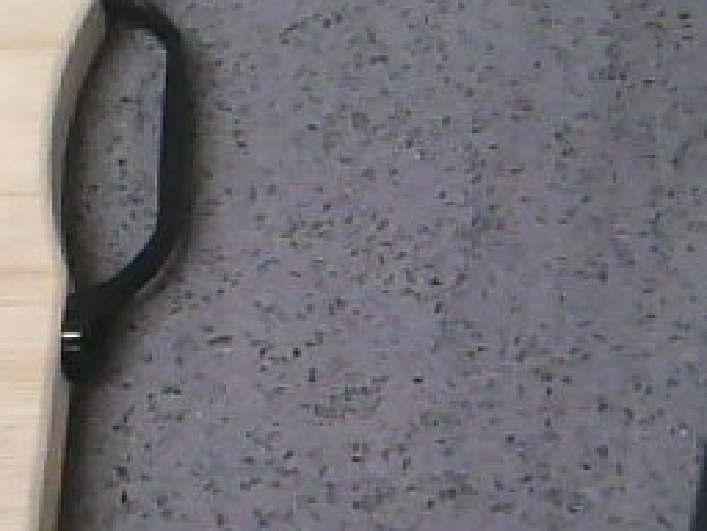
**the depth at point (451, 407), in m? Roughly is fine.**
Approximately 0.28m.

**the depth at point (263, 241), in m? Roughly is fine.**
Approximately 0.30m.

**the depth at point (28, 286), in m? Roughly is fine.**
Approximately 0.27m.

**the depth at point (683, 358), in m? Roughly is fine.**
Approximately 0.28m.

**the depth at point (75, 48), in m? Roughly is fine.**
Approximately 0.31m.

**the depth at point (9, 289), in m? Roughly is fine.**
Approximately 0.27m.

